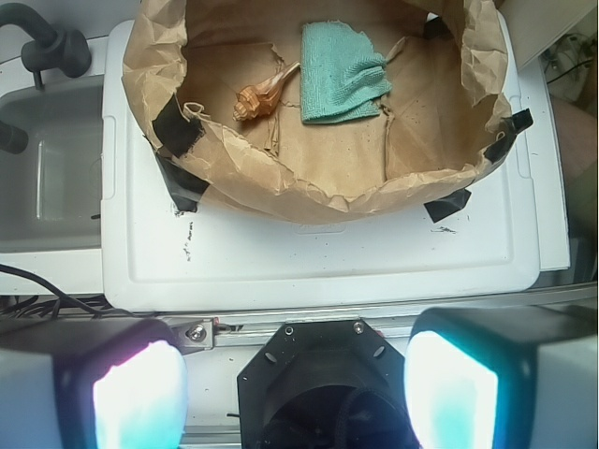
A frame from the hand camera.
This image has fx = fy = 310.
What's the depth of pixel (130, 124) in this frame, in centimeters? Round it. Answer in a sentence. The estimated depth of pixel (130, 124) from the camera is 30 centimeters.
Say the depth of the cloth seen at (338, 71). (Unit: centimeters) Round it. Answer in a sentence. Relative to the camera, the cloth seen at (338, 71) sits at a depth of 28 centimeters.
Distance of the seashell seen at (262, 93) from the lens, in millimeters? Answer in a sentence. From the lens, the seashell seen at (262, 93) is about 271 millimeters away.
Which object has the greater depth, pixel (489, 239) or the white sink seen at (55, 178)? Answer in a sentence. Between the white sink seen at (55, 178) and pixel (489, 239), the one that lies farther from the camera is the white sink seen at (55, 178).
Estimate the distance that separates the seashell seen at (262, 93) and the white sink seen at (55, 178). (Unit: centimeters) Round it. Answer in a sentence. The vector from the seashell seen at (262, 93) to the white sink seen at (55, 178) has a length of 29 centimeters.
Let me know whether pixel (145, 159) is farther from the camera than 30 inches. no
